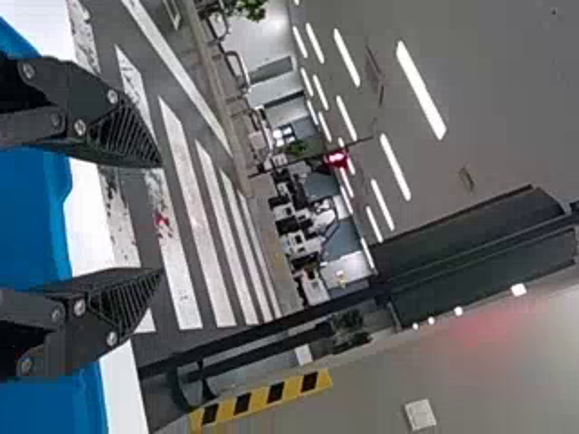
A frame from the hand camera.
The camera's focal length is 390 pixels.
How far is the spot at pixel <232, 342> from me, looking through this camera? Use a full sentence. From the lens, the spot at pixel <232, 342> is about 4.8 ft away.
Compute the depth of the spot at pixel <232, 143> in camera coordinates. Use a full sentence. In this image, the depth of the spot at pixel <232, 143> is roughly 22.6 ft.
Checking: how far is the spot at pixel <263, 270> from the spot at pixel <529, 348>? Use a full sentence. Measured in 3D, the distance from the spot at pixel <263, 270> to the spot at pixel <529, 348> is 14.8 ft.
